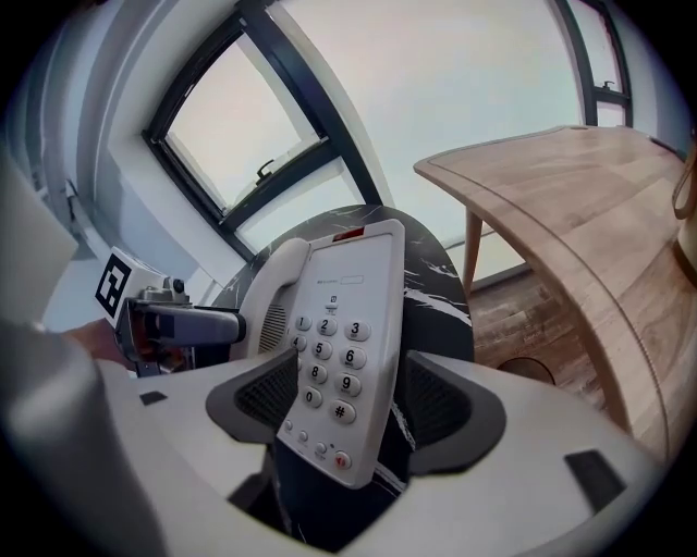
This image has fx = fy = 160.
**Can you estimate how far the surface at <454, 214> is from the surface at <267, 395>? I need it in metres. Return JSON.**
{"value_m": 1.099}

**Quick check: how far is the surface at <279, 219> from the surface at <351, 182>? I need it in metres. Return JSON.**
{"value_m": 0.471}

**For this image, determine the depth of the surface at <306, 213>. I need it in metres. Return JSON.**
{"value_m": 0.882}

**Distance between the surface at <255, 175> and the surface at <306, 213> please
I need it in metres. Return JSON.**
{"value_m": 0.365}

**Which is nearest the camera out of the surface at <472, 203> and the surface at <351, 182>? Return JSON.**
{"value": "surface at <472, 203>"}

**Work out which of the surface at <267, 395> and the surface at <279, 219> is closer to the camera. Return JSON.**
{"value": "surface at <267, 395>"}

